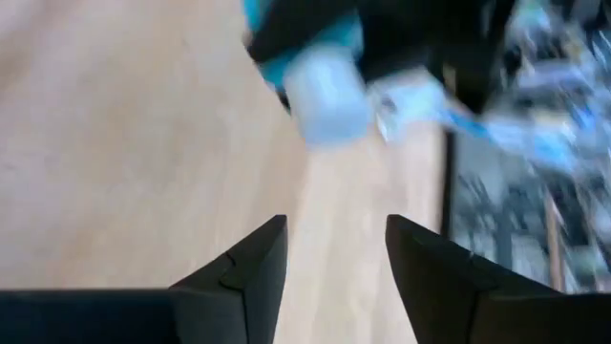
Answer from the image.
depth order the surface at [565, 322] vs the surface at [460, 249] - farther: The surface at [460, 249]
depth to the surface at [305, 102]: 4.0 inches
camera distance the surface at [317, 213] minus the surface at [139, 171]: 4.1 inches
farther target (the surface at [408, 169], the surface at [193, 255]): The surface at [408, 169]
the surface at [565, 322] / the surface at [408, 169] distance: 15.1 inches
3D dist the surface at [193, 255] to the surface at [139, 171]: 2.3 inches
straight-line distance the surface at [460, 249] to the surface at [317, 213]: 7.7 inches
